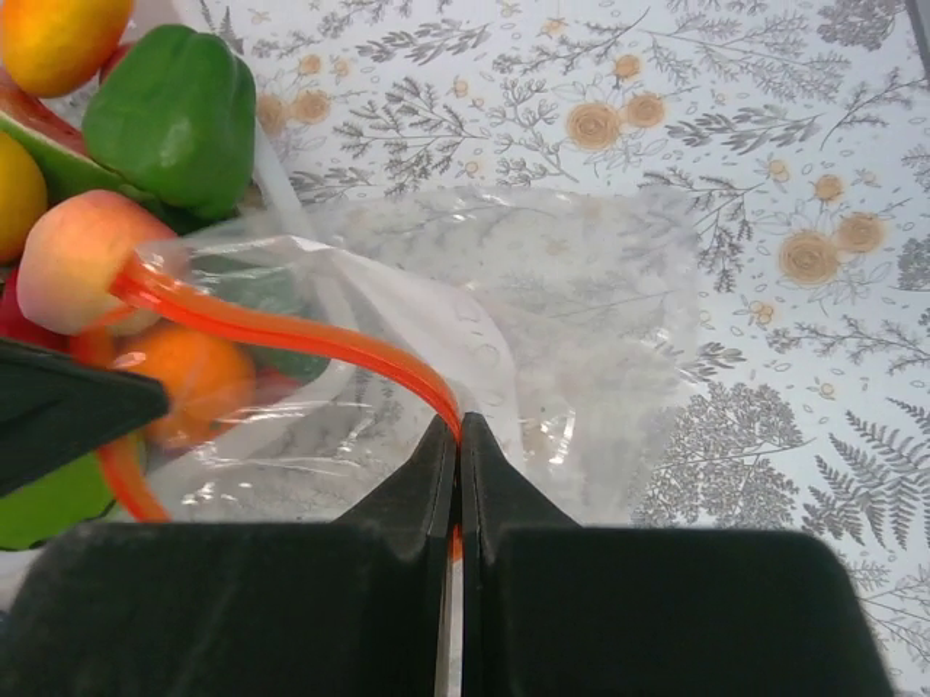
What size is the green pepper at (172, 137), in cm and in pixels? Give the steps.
Real span ≈ 8.7 cm
Edges: (140, 190), (229, 46)
Span in the image = √((229 - 140)² + (190 - 46)²) = 169 px
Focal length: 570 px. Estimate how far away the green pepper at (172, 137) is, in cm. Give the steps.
Distance = focal length · real span / span in the image = 570 · 8.7 / 169 = 29.3 cm
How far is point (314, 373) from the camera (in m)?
0.32
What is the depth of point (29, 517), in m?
0.25
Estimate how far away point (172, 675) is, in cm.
2.9
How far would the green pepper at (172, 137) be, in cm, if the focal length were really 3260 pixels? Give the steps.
Distance = focal length · real span / span in the image = 3260 · 8.7 / 169 = 167.8 cm
